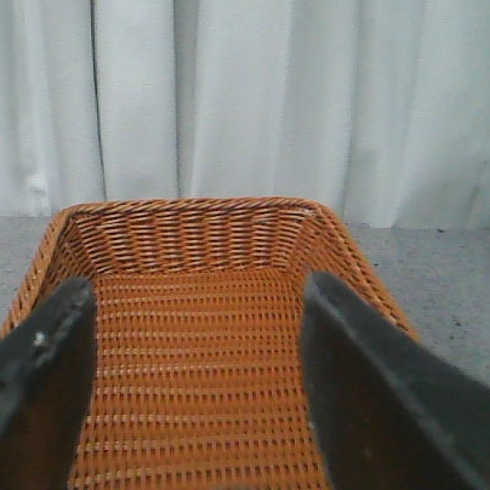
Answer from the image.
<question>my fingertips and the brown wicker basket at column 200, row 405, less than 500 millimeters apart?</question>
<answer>yep</answer>
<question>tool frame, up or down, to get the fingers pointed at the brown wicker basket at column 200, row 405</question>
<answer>down</answer>
